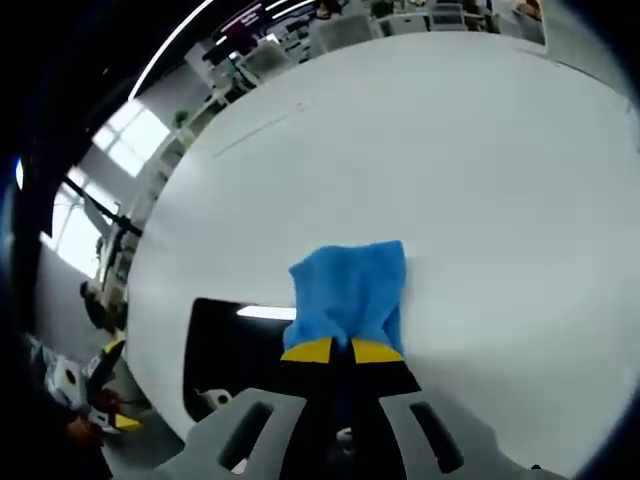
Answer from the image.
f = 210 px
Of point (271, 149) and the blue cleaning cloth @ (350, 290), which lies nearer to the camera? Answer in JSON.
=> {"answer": "blue cleaning cloth @ (350, 290)"}
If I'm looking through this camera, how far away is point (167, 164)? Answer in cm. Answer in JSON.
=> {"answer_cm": 316.0}
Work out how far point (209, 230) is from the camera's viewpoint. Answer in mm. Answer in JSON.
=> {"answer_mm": 285}
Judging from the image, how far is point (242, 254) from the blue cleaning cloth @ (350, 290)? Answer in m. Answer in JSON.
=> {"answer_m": 0.157}
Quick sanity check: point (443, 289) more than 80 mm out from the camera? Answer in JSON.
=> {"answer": true}
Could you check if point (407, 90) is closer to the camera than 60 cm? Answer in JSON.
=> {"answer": true}
